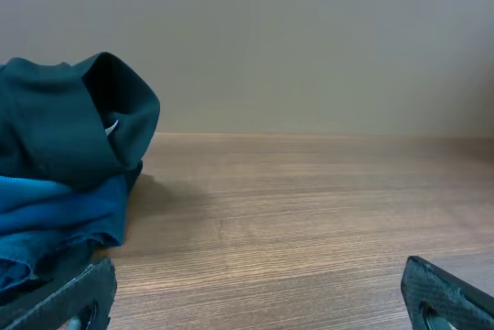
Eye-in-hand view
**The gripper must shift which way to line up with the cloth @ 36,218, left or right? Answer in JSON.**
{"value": "left"}

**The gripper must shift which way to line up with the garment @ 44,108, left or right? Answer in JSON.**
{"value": "left"}

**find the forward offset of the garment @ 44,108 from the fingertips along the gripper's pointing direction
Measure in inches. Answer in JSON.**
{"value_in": 7.2}

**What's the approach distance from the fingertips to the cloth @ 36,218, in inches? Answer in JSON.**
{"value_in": 5.0}

